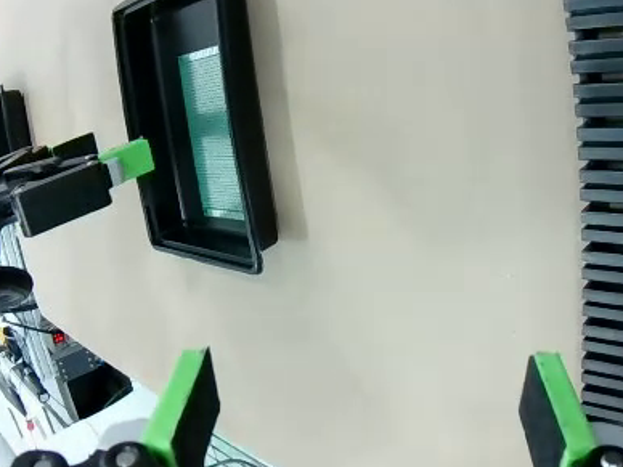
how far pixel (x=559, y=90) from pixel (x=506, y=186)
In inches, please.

2

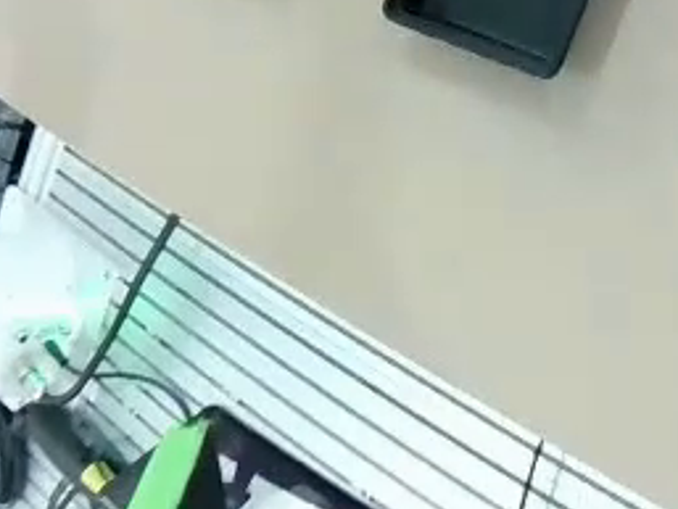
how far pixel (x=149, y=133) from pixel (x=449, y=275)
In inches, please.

12

